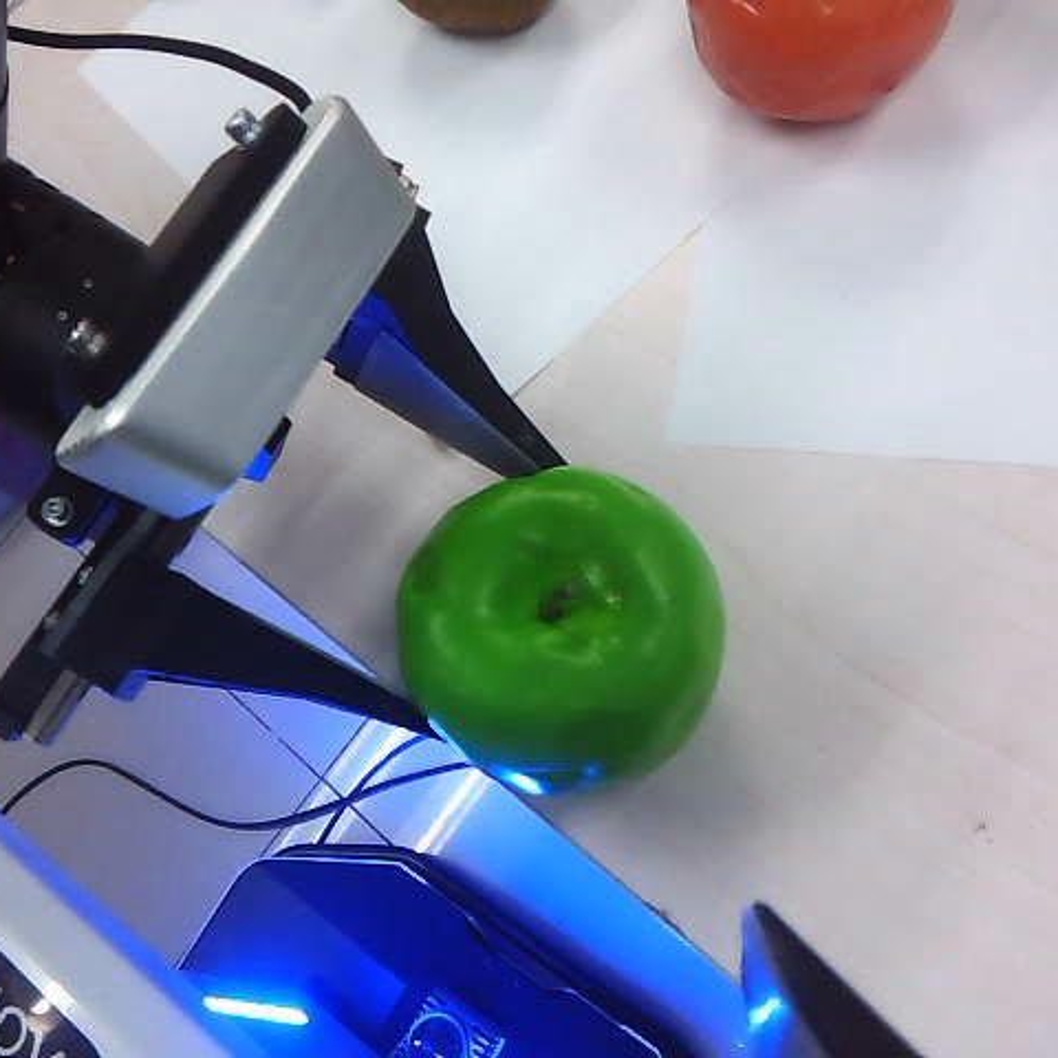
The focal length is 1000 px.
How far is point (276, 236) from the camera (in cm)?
14.9
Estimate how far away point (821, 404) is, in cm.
29.2
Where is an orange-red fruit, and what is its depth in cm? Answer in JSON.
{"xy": [816, 49], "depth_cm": 28.6}
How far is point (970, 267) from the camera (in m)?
0.292
